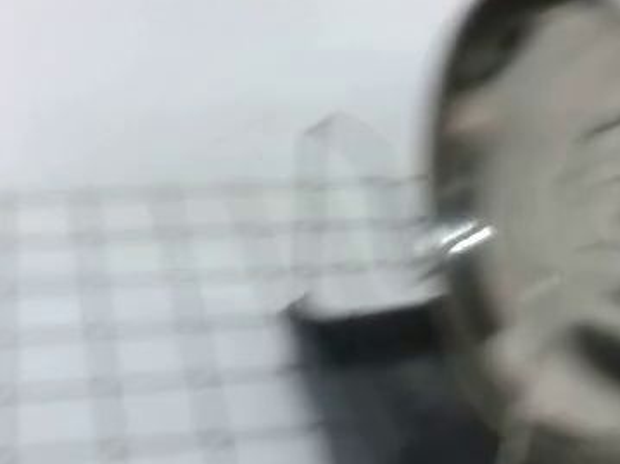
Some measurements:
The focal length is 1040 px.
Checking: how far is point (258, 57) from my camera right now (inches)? Around 22.7 in.
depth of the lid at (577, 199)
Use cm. Approximately 42.8 cm.
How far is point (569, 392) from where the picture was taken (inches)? The camera is 17.1 in from point (569, 392).
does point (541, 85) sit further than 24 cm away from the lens Yes.
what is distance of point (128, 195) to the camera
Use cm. 59.4 cm.
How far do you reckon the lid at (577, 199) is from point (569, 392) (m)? approx 0.080 m
